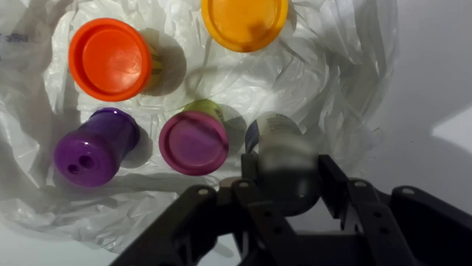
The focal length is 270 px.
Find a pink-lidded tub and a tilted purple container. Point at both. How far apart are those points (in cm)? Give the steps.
Pink-lidded tub: at (193, 142), depth ≈ 19.9 cm
Tilted purple container: at (97, 147), depth ≈ 19.5 cm
Gap across the image ≈ 6.9 cm
Depth gap = 19.9 − 19.5 = 0.4 cm
Distance = √(gap across the image² + depth gap²) = √(6.9² + 0.4²) = 6.9 cm
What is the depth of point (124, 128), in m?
0.229
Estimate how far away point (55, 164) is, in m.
0.200
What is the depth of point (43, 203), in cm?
19.5
